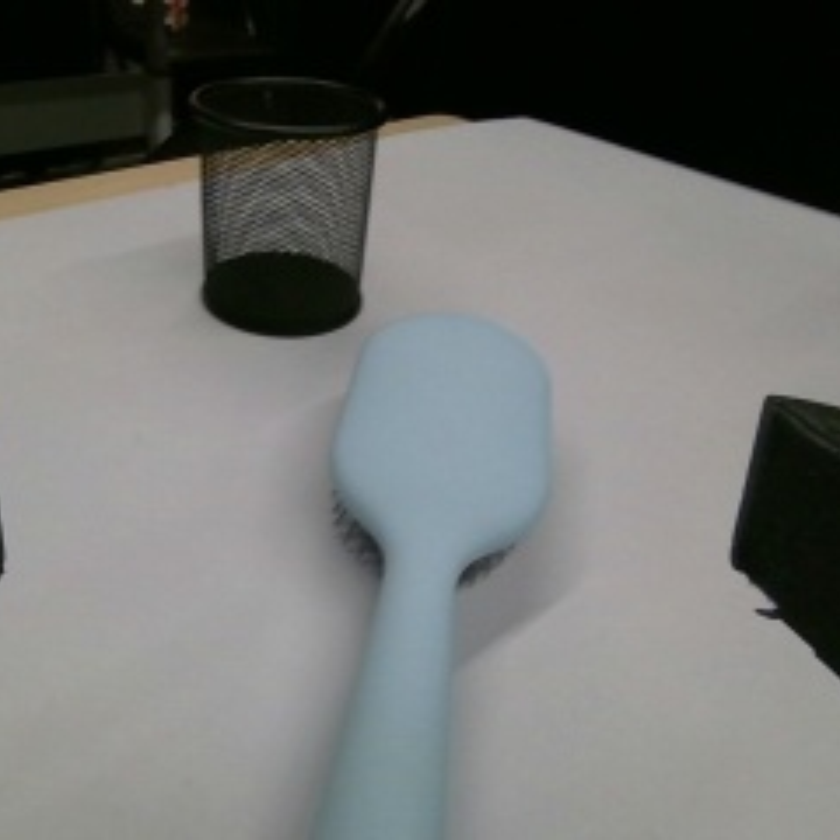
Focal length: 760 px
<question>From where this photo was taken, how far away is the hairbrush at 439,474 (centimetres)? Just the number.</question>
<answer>23.5</answer>
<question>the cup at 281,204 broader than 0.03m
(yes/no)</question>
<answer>Yes.</answer>
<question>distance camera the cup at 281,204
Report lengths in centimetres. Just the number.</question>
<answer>32.7</answer>
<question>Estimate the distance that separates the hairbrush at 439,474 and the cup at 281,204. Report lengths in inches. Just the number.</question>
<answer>6.0</answer>
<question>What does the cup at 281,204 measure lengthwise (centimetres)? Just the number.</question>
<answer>12.8</answer>
